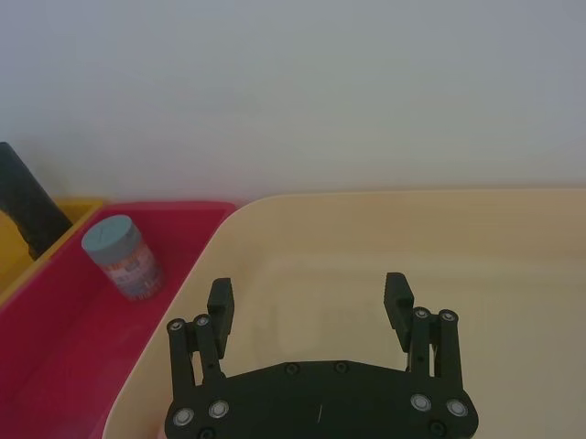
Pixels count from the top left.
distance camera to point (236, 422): 10 cm.
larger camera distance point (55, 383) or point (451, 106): Point (55, 383).
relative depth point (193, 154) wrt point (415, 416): 26 cm.
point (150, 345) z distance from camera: 24 cm.
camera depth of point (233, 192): 38 cm.
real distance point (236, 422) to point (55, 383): 31 cm.
